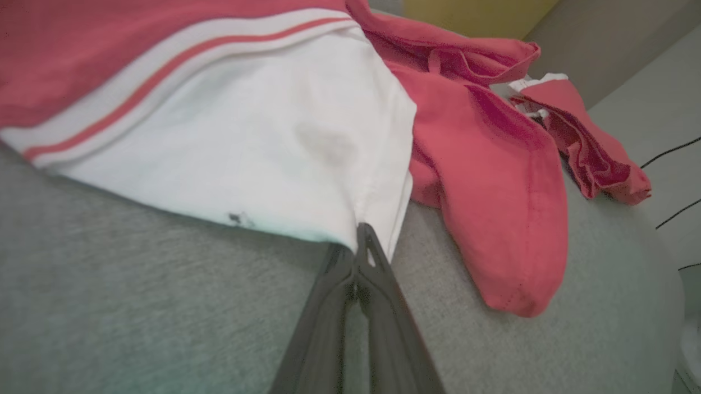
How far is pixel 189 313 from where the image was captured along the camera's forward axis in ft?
0.283

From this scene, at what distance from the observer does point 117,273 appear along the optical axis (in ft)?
0.273

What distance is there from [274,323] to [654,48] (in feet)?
3.593

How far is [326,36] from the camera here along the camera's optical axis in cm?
15.9

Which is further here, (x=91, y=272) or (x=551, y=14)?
(x=551, y=14)

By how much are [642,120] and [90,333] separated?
1113 mm

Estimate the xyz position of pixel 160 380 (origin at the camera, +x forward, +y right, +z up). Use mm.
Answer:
(75, -55, -53)

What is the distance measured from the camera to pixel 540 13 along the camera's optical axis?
635mm

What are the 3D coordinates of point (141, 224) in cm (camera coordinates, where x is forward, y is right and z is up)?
(9.2, -7.1, -0.9)

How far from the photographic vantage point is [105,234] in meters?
0.087

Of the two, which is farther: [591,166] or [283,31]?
[591,166]

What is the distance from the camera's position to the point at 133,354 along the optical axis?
75 millimetres

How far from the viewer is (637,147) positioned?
0.730 meters

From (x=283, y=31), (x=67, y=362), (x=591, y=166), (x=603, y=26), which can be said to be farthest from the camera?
(x=603, y=26)

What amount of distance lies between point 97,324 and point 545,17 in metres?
0.896

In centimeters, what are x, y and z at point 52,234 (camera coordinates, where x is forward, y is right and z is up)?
(8.1, -9.2, -1.1)

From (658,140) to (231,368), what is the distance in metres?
1.089

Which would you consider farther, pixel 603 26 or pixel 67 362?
pixel 603 26

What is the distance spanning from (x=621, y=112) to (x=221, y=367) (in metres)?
1.086

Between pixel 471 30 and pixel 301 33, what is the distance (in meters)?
0.598

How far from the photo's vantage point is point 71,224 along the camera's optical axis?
0.084 meters

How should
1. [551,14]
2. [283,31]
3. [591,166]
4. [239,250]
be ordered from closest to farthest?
1. [239,250]
2. [283,31]
3. [591,166]
4. [551,14]

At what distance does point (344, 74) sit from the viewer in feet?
0.496
